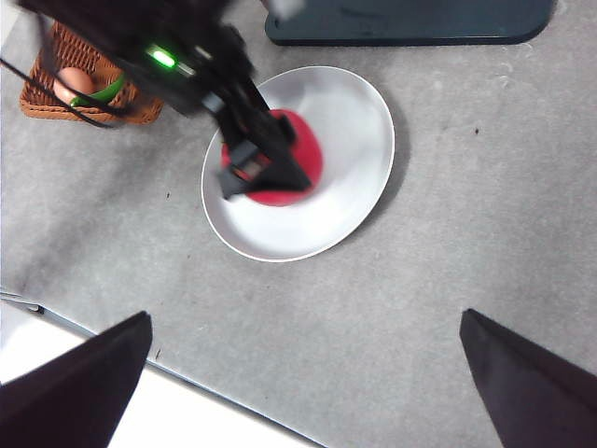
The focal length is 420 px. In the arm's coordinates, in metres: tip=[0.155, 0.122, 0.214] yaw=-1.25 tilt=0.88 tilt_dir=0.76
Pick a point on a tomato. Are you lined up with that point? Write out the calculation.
Tomato: at (303, 154)
Going straight down, the gripper lands at: (439, 369)
Offset right in the picture ≈ -0.078 m
Offset up in the picture ≈ 0.162 m
Picture right, in the arm's axes = (cos(yaw), sin(yaw)) = (cos(-1.25), sin(-1.25)) = (0.315, -0.949)
Picture up, in the arm's axes = (-sin(yaw), cos(yaw)) = (0.949, 0.315)
Move = offset right × picture right + offset up × picture up = -0.078 × (0.315, -0.949) + 0.162 × (0.949, 0.315) = (0.129, 0.125) m
New position = tip + move = (0.155, 0.122) + (0.129, 0.125) = (0.284, 0.247) m
Distance to move = √(0.129² + 0.125²) = 0.180 m
Lined up (within 0.02 m)? 0.180 ≥ 0.02, so no
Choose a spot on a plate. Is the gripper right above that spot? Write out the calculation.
Plate: at (354, 122)
Going straight down, the gripper lands at: (439, 369)
Offset right in the picture ≈ -0.044 m
Offset up in the picture ≈ 0.203 m
Picture right, in the arm's axes = (cos(yaw), sin(yaw)) = (cos(-1.25), sin(-1.25)) = (0.315, -0.949)
Picture up, in the arm's axes = (-sin(yaw), cos(yaw)) = (0.949, 0.315)
Move = offset right × picture right + offset up × picture up = -0.044 × (0.315, -0.949) + 0.203 × (0.949, 0.315) = (0.179, 0.106) m
New position = tip + move = (0.155, 0.122) + (0.179, 0.106) = (0.334, 0.228) m
Distance to move = √(0.179² + 0.106²) = 0.208 m
Lined up (within 0.02 m)? 0.208 ≥ 0.02, so no
